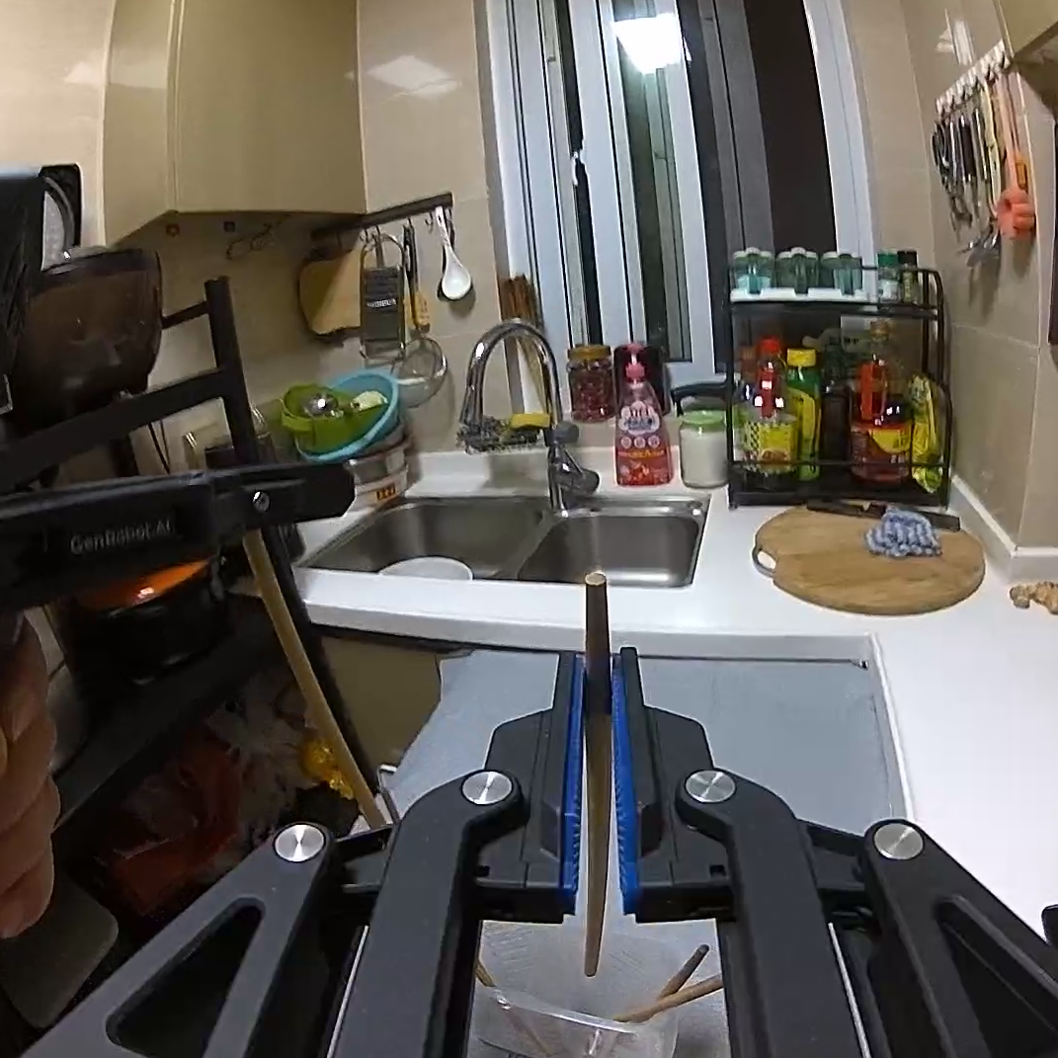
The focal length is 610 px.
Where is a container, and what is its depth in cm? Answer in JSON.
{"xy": [593, 391], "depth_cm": 123.1}
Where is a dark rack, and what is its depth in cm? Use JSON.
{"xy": [784, 315], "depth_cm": 103.5}
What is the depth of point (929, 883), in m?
0.054
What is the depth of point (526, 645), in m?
0.775
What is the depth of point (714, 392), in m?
1.194
